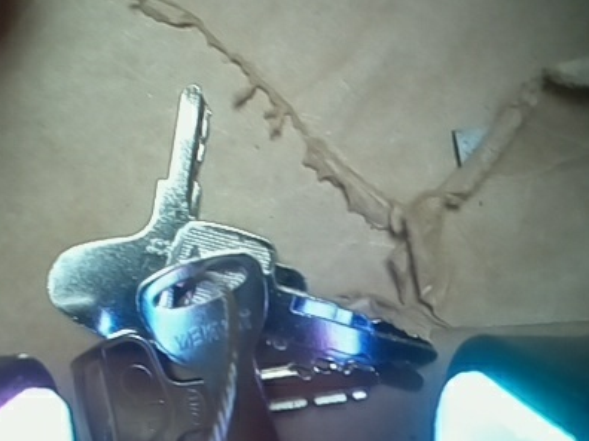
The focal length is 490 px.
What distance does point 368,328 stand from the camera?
0.294 ft

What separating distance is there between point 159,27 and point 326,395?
78 millimetres

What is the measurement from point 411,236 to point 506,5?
49 millimetres

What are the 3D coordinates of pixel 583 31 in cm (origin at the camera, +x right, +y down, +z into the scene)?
(5.6, -3.6, 9.7)

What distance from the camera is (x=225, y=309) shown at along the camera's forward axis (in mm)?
84

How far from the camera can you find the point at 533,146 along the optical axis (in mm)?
94

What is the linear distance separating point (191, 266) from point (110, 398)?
0.029m

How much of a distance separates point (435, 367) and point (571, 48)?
6.6 cm

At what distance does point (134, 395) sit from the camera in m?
0.087

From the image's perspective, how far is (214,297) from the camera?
84 mm

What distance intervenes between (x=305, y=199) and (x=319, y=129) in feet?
0.045

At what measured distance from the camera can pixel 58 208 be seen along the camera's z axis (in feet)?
0.302

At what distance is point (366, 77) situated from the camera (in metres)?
0.097

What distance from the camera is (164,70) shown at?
9.5cm

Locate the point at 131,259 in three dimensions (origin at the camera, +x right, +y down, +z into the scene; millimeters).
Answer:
(-30, 7, 90)

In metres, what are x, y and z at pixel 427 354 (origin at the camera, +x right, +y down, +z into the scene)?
(0.024, 0.024, 0.091)

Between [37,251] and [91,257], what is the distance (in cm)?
1.2

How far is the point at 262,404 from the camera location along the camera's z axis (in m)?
0.088
